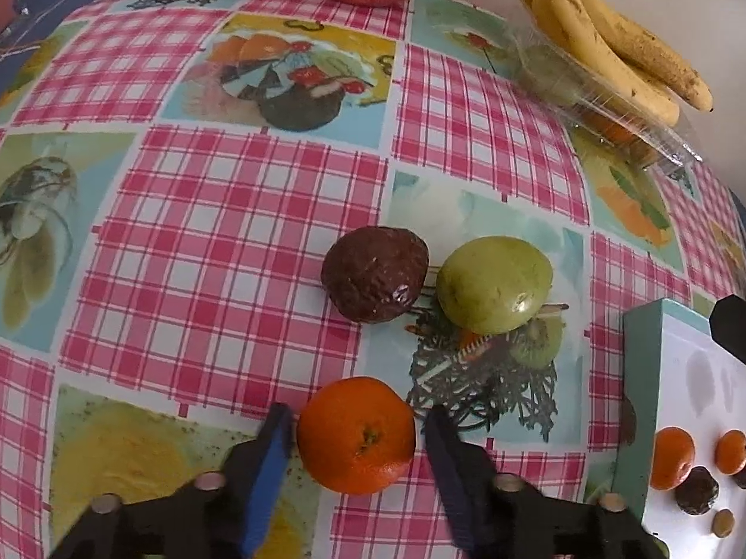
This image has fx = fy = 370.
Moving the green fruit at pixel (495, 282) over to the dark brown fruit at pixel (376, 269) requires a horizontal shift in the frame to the left.
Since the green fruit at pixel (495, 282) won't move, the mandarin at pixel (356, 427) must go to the right in the image to meet it.
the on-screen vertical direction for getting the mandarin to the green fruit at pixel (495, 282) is up
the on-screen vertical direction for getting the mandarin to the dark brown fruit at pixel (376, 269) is up
